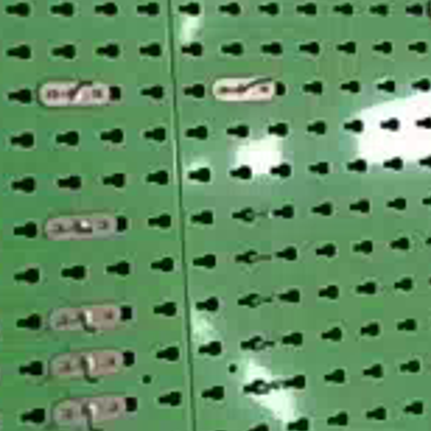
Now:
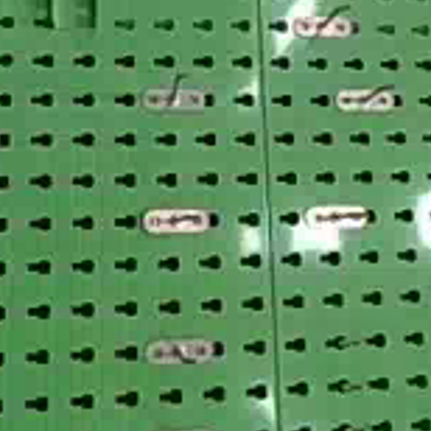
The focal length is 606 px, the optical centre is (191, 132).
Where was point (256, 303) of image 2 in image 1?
[160, 178]
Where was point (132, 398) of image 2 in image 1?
[34, 276]
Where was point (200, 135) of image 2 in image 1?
[99, 5]
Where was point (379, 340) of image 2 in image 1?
[287, 211]
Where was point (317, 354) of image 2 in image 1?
[224, 226]
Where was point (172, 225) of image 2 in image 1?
[70, 97]
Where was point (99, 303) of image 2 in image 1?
out of view
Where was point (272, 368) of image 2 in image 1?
[178, 241]
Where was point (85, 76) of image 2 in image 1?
out of view
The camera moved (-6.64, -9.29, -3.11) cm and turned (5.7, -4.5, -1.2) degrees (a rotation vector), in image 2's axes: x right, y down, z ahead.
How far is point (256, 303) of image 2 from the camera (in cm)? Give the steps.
Same point in image 1: (160, 178)
Lens distortion: small
Without the rotation = (160, 178) rotated by (-5.7, 4.5, 1.2) degrees = (206, 239)
Parallax in y = 239 - 303 = -64 px
Pixels from centre = 239 - 132 = 107 px
Depth = (focal length · move down - pixels from centre · move ahead) / parallax = (606 · (-9.29) - 107 · (-3.11)) / (-64) = (-5629.74 - (-332.77)) / (-64) = -5296.97 / (-64) = 82.8 cm
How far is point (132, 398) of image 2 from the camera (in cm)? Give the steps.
Same point in image 1: (34, 276)
Lens distortion: small
Without the rotation = (34, 276) rotated by (-5.7, 4.5, 1.2) degrees = (77, 335)
Parallax in y = 335 - 398 = -63 px
Pixels from centre = 335 - 132 = 203 px
Depth = (focal length · move down - pixels from centre · move ahead) / parallax = (606 · (-9.29) - 203 · (-3.11)) / (-63) = (-5629.74 - (-631.33)) / (-63) = -4998.41 / (-63) = 79.3 cm
